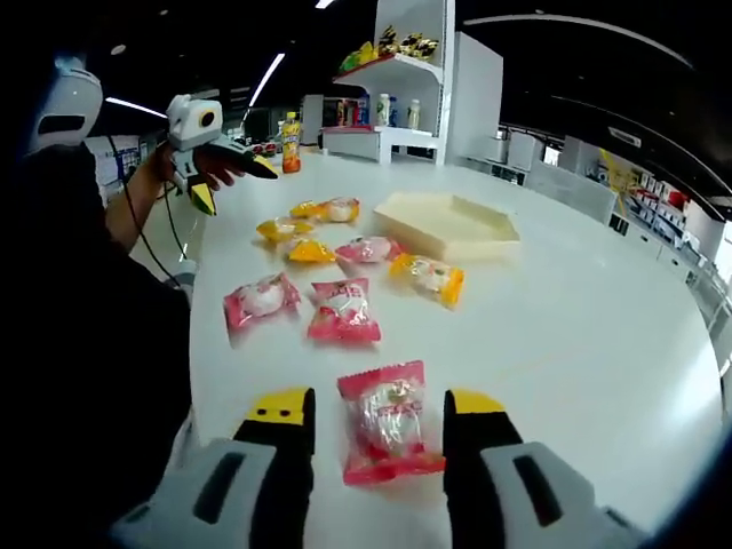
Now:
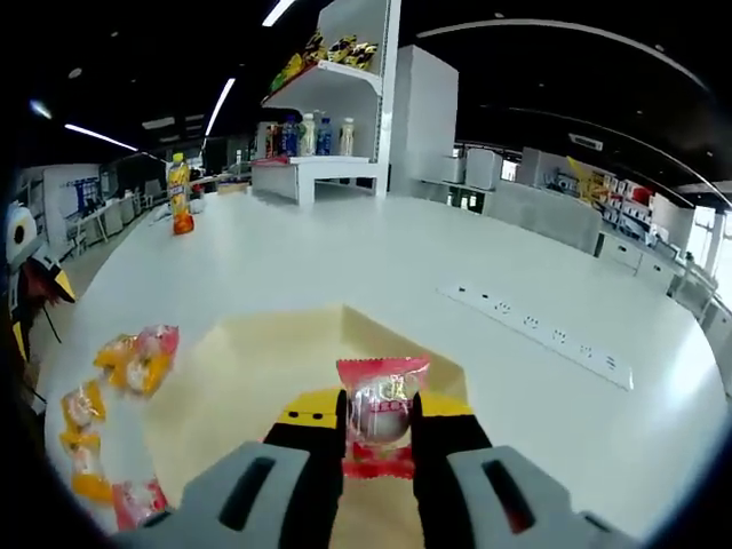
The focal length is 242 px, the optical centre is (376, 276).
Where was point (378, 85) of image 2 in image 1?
[439, 75]
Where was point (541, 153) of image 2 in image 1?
[582, 144]
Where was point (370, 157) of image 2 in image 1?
[432, 132]
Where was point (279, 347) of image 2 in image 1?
[423, 208]
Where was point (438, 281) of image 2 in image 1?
[490, 205]
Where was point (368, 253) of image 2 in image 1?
[447, 189]
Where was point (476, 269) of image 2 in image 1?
[512, 205]
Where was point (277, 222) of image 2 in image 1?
[371, 170]
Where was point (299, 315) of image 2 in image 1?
[432, 195]
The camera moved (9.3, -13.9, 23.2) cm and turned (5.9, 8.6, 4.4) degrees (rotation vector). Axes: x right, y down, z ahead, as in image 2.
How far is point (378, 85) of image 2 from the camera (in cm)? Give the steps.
In image 1: (439, 75)
Lens distortion: too large to triangulate
Depth ~ 73.6 cm
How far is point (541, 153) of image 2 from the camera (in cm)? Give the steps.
In image 1: (582, 144)
Lens distortion: too large to triangulate
Depth ~ 368.2 cm
